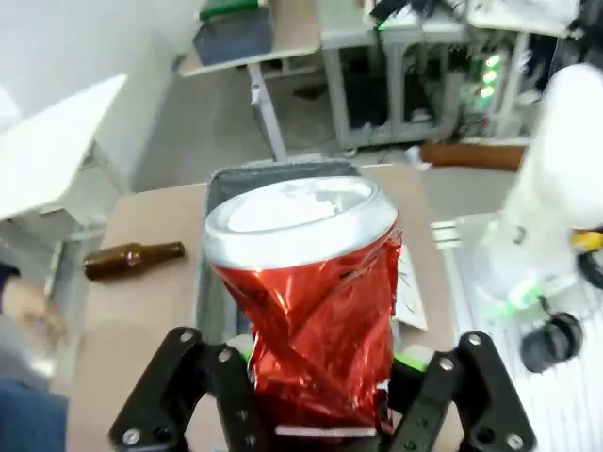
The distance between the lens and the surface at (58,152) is 81.0 centimetres.
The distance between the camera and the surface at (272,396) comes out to 9.3 centimetres.
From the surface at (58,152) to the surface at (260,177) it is 74.8 centimetres.
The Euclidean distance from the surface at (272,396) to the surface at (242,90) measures 245.5 centimetres.
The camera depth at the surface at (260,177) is 48.5 centimetres.
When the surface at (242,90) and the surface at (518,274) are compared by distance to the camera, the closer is the surface at (518,274).
